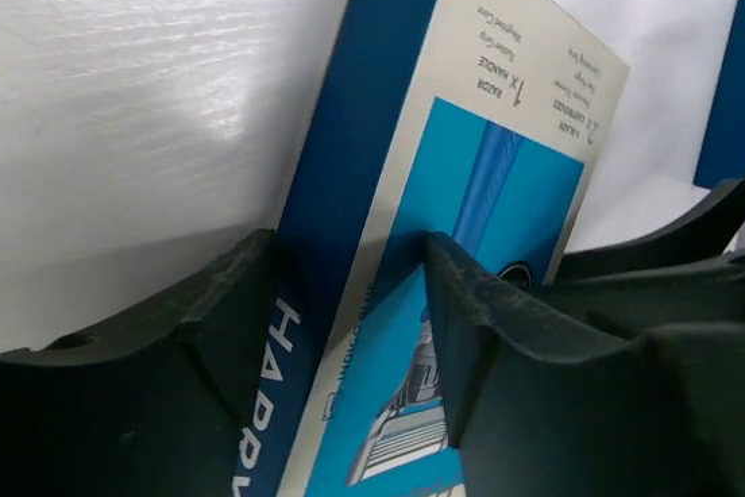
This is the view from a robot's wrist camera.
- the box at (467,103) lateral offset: 1.2 in to the right.
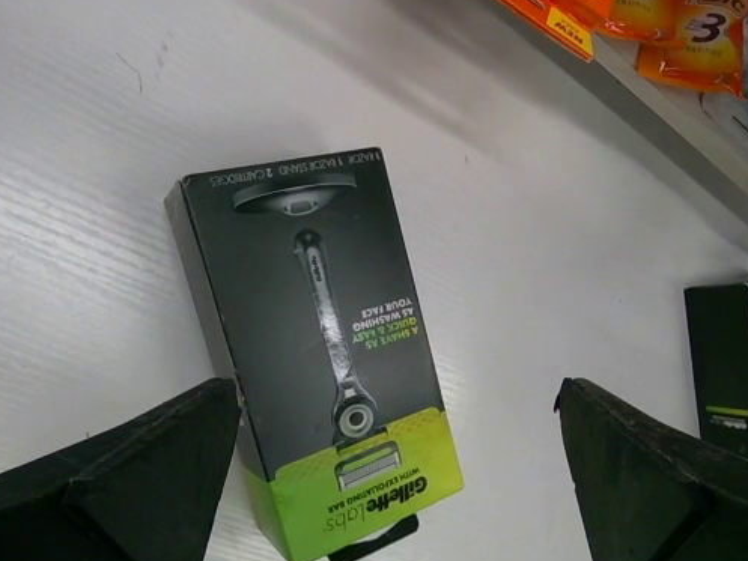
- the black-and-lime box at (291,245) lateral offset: 2.0 in to the left.
